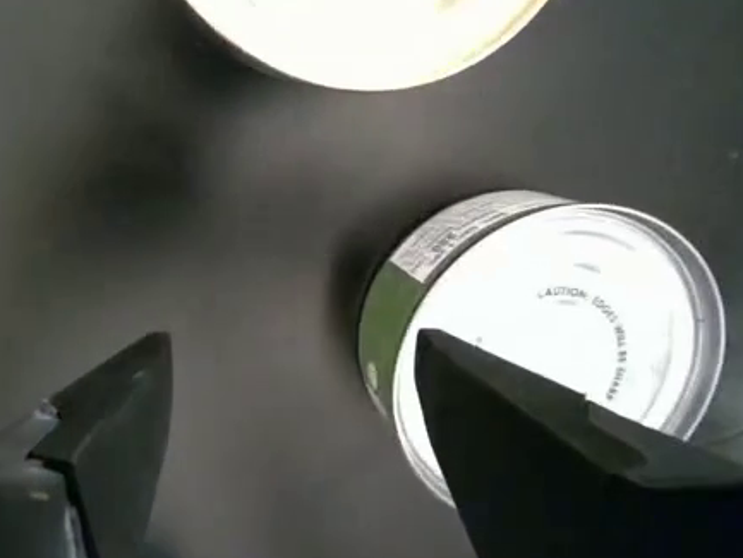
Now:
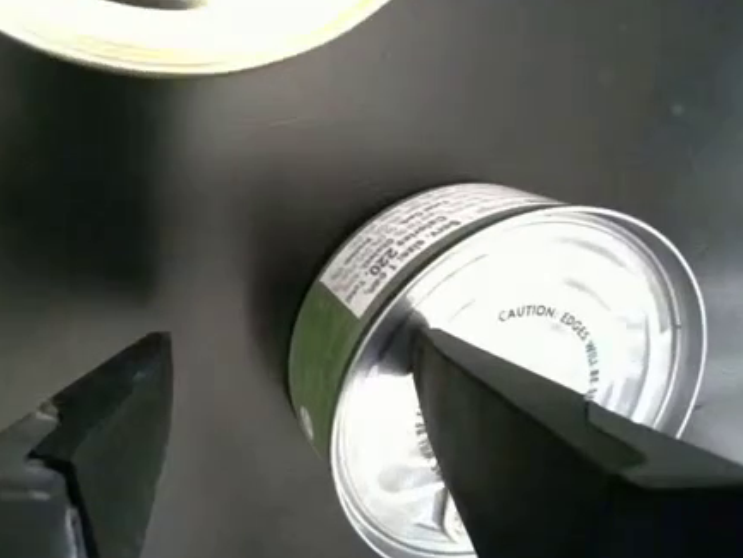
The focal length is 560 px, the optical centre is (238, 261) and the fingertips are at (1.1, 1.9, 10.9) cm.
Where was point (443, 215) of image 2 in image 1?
[495, 209]
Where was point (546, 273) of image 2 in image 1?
[579, 261]
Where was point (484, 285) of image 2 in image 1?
[524, 266]
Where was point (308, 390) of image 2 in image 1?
[373, 347]
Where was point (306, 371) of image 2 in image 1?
[373, 331]
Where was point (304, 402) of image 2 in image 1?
[370, 357]
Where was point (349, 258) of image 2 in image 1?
[415, 242]
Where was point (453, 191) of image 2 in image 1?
[505, 194]
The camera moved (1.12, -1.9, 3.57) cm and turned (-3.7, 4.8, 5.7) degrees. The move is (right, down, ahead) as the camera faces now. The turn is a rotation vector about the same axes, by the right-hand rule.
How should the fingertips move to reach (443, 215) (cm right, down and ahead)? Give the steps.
Same point in image 1: (495, 209)
Lens distortion: small
Corrected for the turn = (495, 209) rotated by (3.7, -4.8, -5.7) degrees = (434, 152)
Parallax in y = 152 − 215 = -63 px
Pixels from centre = 152 − 261 = -109 px
Depth = (focal length × move down − pixels from centre × move ahead) ÷ parallax = (560 × (-1.9) − (-109) × 3.57) ÷ (-63) = (-1064 − (-389.13)) ÷ (-63) = -674.87 ÷ (-63) = 10.7 cm
Right of the camera = (x − centre x) × depth ÷ focal length = (443 − 238) × 10.7 ÷ 560 = 3.9 cm
Down from the camera = (y − centre y) × depth ÷ focal length = (215 − 261) × 10.7 ÷ 560 = -0.9 cm
From the fingertips = (right, down, depth) − fingertips = (3.9, -0.9, 10.7) − (1.1, 1.9, 10.9) = (2.8, -2.8, -0.2) cm
Between the fingers? no
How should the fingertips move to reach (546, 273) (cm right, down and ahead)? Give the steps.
Same point in image 1: (579, 261)
Lens distortion: small
Corrected for the turn = (579, 261) rotated by (3.7, -4.8, -5.7) degrees = (516, 195)
Parallax in y = 195 − 273 = -78 px
Pixels from centre = 195 − 261 = -66 px
Depth = (focal length × move down − pixels from centre × move ahead) ÷ parallax = (560 × (-1.9) − (-66) × 3.57) ÷ (-78) = (-1064 − (-235.62)) ÷ (-78) = -828.38 ÷ (-78) = 10.6 cm
Right of the camera = (x − centre x) × depth ÷ focal length = (546 − 238) × 10.6 ÷ 560 = 5.8 cm
Down from the camera = (y − centre y) × depth ÷ focal length = (273 − 261) × 10.6 ÷ 560 = 0.2 cm
From the fingertips = (right, down, depth) − fingertips = (5.8, 0.2, 10.6) − (1.1, 1.9, 10.9) = (4.7, -1.7, -0.3) cm
Between the fingers? maybe
